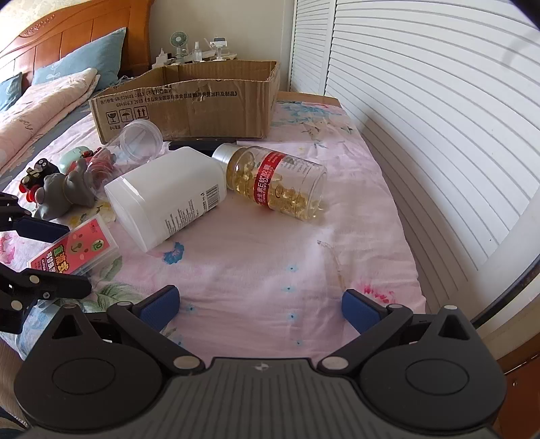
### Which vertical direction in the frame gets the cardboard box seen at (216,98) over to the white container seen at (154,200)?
down

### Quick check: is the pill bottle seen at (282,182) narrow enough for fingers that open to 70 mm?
yes

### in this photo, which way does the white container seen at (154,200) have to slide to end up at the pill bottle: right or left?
right

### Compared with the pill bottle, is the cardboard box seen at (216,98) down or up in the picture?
up

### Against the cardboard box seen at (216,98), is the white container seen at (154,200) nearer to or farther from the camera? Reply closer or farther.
closer

